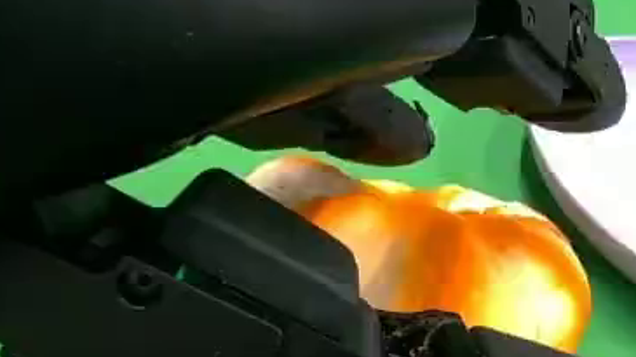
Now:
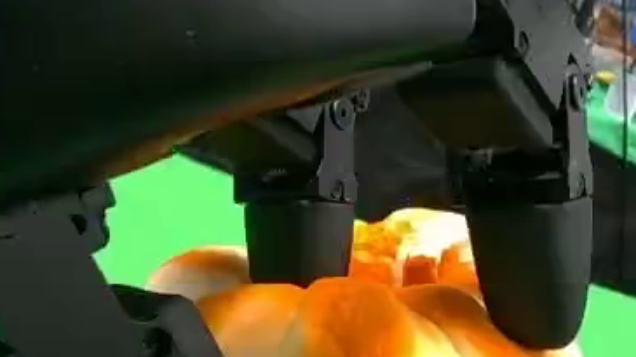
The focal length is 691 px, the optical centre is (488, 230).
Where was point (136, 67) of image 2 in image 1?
on the gripper
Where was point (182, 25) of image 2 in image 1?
on the gripper
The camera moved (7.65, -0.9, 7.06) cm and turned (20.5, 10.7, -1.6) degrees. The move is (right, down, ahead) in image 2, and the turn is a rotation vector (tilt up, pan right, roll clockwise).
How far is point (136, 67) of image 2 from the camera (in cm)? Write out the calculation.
Same point in image 1: it moves with the camera, so can't triangulate
Depth by eye ~ 6.0 cm
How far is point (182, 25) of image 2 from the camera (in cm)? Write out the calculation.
Same point in image 1: it moves with the camera, so can't triangulate
Depth by eye ~ 6.2 cm
